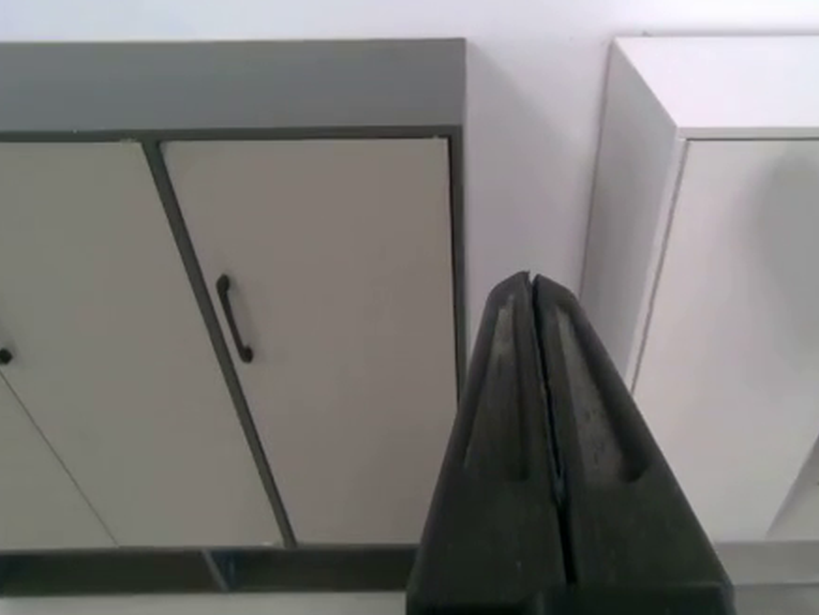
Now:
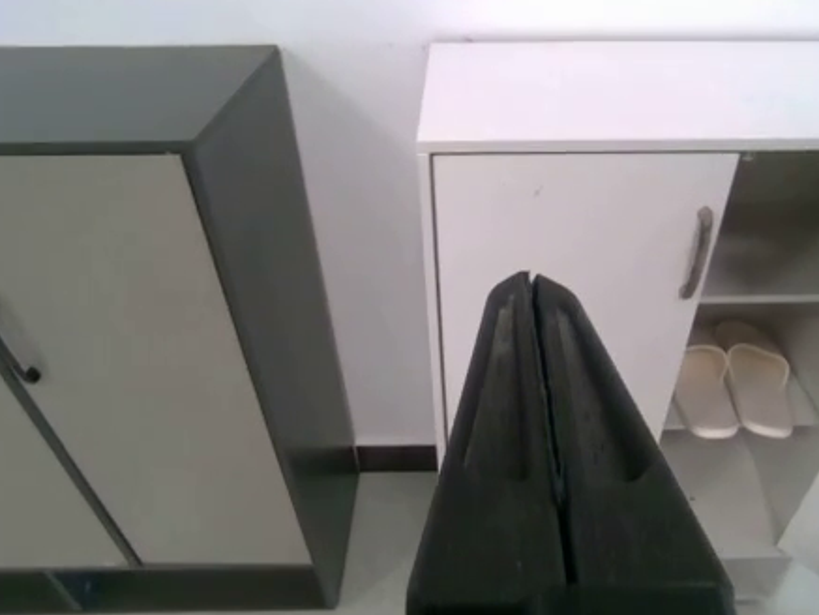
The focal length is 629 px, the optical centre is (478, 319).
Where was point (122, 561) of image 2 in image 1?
[279, 541]
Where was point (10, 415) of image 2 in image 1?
[213, 395]
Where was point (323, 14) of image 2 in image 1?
[514, 9]
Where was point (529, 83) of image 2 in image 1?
[739, 75]
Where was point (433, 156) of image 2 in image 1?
[689, 141]
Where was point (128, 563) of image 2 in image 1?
[284, 543]
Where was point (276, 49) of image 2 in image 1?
[464, 43]
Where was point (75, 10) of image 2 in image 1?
[279, 5]
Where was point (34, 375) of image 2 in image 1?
[248, 356]
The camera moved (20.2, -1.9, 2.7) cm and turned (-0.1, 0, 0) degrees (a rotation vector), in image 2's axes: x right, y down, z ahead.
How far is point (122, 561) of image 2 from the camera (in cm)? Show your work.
In image 1: (279, 541)
Lens distortion: small
Without the rotation = (279, 541) rotated by (0.1, 0, 0) degrees = (279, 540)
Shift in x = 279 − 122 = 157 px
Pixels from centre = 279 − 478 = -199 px
Depth = (focal length × move right − pixels from centre × move ahead) ÷ shift = (629 × 20.2 − (-199) × 2.7) ÷ 157 = (12705.8 − (-537.3)) ÷ 157 = 13243.1 ÷ 157 = 84.4 cm
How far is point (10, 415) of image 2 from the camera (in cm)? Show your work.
In image 1: (213, 395)
Lens distortion: small
Without the rotation = (213, 395) rotated by (0.1, 0, 0) degrees = (213, 394)
Shift in x = 213 − 10 = 203 px
Pixels from centre = 213 − 478 = -265 px
Depth = (focal length × move right − pixels from centre × move ahead) ÷ shift = (629 × 20.2 − (-265) × 2.7) ÷ 203 = (12705.8 − (-715.5)) ÷ 203 = 13421.3 ÷ 203 = 66.1 cm
